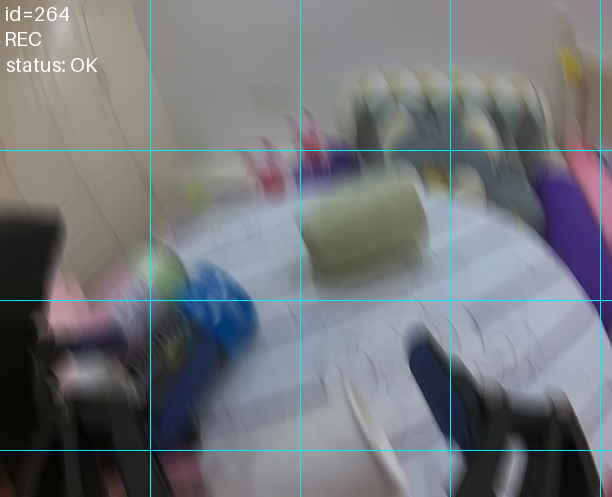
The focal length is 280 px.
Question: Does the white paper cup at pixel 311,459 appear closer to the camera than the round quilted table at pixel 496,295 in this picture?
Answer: yes

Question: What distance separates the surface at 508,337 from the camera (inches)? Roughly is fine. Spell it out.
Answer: six inches

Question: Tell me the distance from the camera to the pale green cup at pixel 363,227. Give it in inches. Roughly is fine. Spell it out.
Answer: nine inches

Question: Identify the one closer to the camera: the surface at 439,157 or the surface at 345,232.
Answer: the surface at 345,232

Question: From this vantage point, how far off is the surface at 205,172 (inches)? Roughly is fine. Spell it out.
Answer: sixty inches

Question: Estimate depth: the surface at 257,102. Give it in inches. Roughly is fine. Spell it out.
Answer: fifty-two inches

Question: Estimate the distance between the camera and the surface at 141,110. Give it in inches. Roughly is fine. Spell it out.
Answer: sixty inches

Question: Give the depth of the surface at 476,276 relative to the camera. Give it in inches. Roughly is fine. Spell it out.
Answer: eight inches

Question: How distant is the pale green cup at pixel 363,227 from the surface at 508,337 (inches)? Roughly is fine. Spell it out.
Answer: six inches

